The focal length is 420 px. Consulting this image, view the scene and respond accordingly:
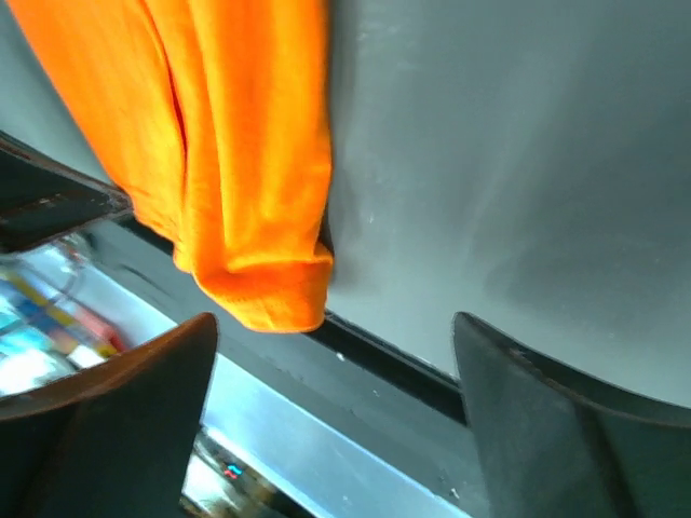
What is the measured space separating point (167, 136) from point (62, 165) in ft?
0.380

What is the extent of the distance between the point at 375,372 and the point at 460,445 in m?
0.065

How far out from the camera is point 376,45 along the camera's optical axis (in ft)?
0.398

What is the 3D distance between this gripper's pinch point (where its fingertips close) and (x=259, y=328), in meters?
0.065

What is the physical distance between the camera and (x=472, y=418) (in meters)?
0.128

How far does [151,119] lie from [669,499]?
21.0cm

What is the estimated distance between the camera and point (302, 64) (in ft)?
0.427

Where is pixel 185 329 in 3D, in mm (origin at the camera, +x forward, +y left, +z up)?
(121, 46, -19)

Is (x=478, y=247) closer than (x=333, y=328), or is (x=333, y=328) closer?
(x=478, y=247)

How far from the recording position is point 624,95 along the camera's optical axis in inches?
3.75

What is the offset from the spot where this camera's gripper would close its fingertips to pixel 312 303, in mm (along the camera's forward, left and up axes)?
(43, 11, 2)

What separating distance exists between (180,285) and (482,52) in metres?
0.299

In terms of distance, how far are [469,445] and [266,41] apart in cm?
22.9

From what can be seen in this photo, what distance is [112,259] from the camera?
402mm

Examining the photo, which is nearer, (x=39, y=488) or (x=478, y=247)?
(x=39, y=488)

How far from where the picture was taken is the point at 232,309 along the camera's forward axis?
0.655 ft

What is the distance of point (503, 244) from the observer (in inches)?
5.57

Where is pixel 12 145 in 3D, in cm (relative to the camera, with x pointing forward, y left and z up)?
(23.3, 18.5, 6.5)

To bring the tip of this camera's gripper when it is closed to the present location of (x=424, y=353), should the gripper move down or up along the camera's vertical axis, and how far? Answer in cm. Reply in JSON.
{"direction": "down", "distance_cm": 2.5}

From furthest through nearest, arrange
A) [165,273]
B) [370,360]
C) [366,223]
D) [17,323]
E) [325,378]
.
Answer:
[17,323] > [165,273] > [325,378] > [370,360] > [366,223]

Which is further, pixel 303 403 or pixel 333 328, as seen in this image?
pixel 303 403

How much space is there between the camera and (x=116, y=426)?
80 mm

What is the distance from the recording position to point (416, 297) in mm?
187

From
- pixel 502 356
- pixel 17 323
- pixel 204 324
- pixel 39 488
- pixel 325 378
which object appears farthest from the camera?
pixel 17 323

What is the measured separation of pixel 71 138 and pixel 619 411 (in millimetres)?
337

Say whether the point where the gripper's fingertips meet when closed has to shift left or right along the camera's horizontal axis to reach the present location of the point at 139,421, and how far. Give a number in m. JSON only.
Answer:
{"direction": "left", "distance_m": 0.040}

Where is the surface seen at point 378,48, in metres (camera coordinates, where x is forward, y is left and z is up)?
(0.121, -0.010, 0.062)
